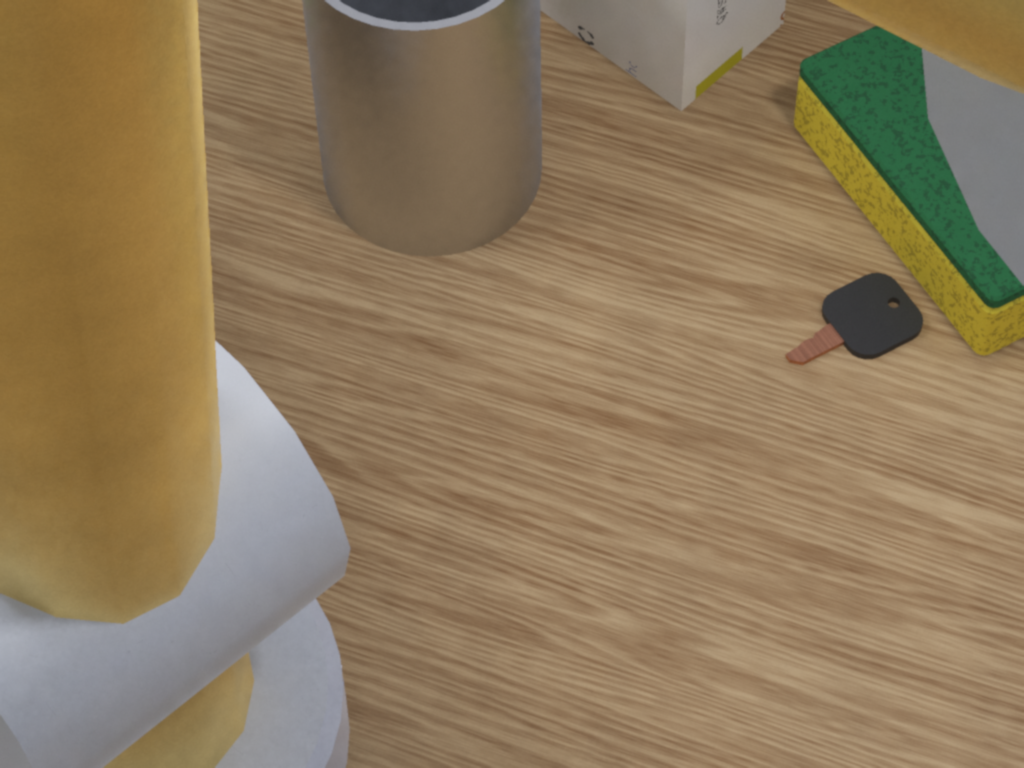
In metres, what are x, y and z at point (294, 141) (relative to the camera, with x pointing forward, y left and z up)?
(0.944, 0.074, 0.082)

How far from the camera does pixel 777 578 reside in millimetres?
849

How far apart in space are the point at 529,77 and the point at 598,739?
0.21m

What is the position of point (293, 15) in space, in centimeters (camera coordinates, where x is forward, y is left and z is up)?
(97.5, 7.6, 12.9)

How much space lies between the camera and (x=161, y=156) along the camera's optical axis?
0.52 m

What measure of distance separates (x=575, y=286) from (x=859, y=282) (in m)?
0.09

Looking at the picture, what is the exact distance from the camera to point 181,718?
0.74m

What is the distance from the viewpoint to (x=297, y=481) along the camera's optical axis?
703 mm

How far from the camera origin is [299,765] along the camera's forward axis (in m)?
0.78

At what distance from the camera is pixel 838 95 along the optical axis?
2.981 ft

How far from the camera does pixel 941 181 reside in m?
0.89

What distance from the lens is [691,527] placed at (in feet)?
2.82

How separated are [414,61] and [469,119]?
3.5cm

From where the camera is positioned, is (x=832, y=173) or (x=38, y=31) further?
(x=832, y=173)

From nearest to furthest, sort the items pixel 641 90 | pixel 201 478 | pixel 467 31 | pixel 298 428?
pixel 201 478 → pixel 467 31 → pixel 298 428 → pixel 641 90

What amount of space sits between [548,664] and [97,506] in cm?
24.1

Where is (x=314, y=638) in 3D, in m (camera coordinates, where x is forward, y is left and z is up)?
(0.800, 0.057, -0.073)

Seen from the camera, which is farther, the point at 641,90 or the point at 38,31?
the point at 641,90

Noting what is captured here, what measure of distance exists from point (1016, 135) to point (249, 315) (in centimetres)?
51.7

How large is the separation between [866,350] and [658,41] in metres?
0.13

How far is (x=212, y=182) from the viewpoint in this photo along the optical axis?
93.5 cm

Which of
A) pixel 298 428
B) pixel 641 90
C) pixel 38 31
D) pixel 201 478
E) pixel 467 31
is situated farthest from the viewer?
pixel 641 90
